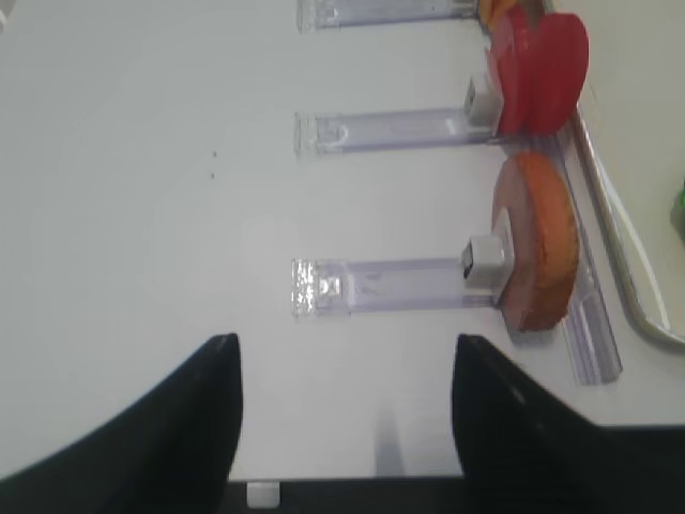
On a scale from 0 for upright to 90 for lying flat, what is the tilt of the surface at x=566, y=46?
66 degrees

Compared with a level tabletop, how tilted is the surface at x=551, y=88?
68 degrees

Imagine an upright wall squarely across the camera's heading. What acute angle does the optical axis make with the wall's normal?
63 degrees

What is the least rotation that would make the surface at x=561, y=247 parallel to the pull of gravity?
64 degrees

